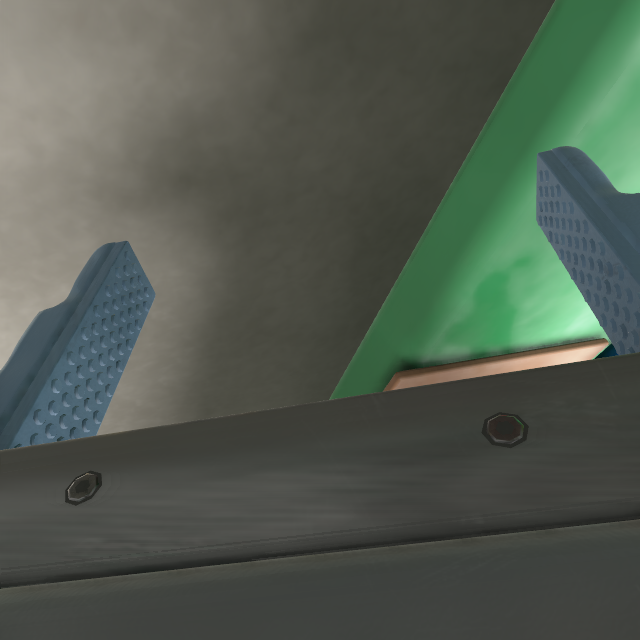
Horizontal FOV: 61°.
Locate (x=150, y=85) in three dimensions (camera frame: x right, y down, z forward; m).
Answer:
(-0.272, -0.377, 0.873)

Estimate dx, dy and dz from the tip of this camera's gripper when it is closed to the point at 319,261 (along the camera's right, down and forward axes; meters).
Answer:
(-0.004, -0.123, 1.224)

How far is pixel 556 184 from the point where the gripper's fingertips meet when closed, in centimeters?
5.8

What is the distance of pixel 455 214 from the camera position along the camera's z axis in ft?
0.874

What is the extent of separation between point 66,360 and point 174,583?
0.076 meters

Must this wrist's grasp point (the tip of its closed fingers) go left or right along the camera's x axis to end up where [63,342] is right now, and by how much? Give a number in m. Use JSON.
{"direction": "left", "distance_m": 0.058}

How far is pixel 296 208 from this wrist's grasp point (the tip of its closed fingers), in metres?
1.074

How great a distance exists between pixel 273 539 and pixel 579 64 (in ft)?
0.689

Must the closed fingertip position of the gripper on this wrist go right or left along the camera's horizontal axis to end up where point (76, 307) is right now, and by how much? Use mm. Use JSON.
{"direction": "left", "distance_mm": 60}

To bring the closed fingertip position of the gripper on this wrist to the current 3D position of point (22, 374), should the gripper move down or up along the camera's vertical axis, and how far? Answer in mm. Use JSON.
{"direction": "down", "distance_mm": 36}

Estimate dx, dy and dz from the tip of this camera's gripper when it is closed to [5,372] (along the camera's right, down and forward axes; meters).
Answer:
(-0.068, 0.036, -0.037)

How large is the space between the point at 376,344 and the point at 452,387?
280 millimetres

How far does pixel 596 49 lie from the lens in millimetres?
193

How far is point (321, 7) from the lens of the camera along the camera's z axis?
0.870m

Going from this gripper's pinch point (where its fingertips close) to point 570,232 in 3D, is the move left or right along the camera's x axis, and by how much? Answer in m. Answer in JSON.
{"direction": "right", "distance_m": 0.053}

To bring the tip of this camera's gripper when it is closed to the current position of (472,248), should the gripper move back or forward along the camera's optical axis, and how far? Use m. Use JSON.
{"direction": "forward", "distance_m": 0.110}

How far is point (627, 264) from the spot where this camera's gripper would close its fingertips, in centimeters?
7.7

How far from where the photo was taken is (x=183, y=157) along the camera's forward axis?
3.276ft

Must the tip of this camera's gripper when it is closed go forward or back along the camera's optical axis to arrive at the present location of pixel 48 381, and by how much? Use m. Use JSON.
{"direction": "back", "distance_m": 0.041}

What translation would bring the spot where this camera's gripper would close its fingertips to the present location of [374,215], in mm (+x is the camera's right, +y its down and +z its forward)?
(129, -227, 1159)
